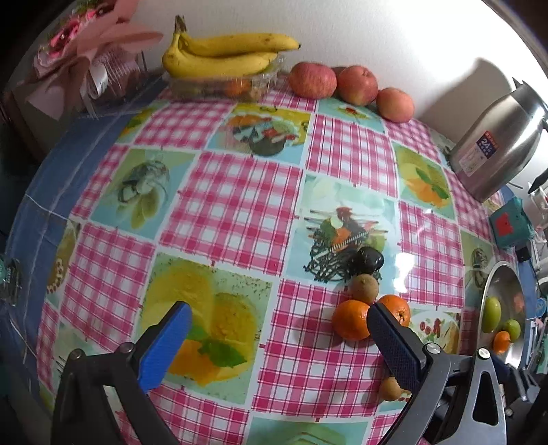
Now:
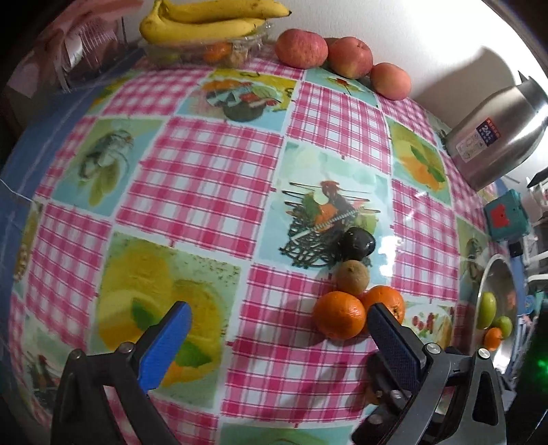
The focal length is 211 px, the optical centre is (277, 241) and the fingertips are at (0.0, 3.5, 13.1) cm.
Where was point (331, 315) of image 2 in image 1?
[346, 320]
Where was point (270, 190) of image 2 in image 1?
[294, 217]
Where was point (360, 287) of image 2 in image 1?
[371, 296]
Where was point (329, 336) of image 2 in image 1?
[345, 338]
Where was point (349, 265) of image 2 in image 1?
[361, 278]
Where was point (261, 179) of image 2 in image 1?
[286, 208]
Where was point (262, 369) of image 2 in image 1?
[289, 368]
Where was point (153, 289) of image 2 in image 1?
[196, 301]
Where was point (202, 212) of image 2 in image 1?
[238, 236]
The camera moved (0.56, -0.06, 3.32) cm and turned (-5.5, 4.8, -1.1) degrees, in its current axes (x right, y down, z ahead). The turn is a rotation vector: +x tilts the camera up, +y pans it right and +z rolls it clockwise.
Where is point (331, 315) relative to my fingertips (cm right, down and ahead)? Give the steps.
Match in image 1: (346, 320)
Lens distortion: too large to triangulate
Depth by eye ≈ 12.2 cm
Right of the camera ≈ 3.3 cm
Down from the camera ≈ 4.6 cm
From the fingertips = (right, down, depth) − fingertips = (3.3, 4.6, 12.2) − (0.0, 3.5, 13.1) = (3.3, 1.1, -0.9) cm
If I closed now, would that point be between the fingertips? maybe
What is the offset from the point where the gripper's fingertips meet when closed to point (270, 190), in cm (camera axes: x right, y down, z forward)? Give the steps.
Match in image 1: (294, 217)
Lens distortion: small
Without the rotation = (294, 217) rotated by (5.5, -4.8, 1.1) degrees = (277, 196)
Disparity in x = 277 − 270 = 7 px, too small to triangulate
Depth by eye ≈ 17.1 cm
Right of the camera = (x − centre x) × depth / focal length = (270 − 277) × 17.1 / 211 = -0.6 cm
Down from the camera = (y − centre y) × depth / focal length = (190 − 241) × 17.1 / 211 = -4.1 cm
From the fingertips = (right, down, depth) − fingertips = (-0.6, -4.1, 17.1) − (0.0, 3.5, 13.1) = (-0.6, -7.6, 4.0) cm
If I closed now, would that point be between the fingertips? no
